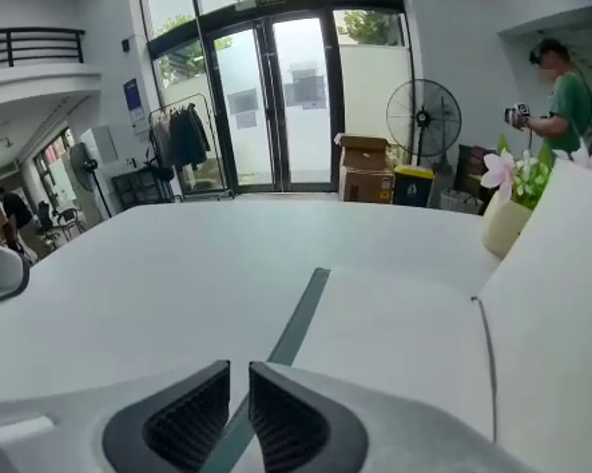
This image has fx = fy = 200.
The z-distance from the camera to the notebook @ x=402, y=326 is 16 centimetres.
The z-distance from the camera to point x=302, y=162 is 280 centimetres.
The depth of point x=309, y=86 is 234 centimetres.
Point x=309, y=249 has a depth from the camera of 27 centimetres.
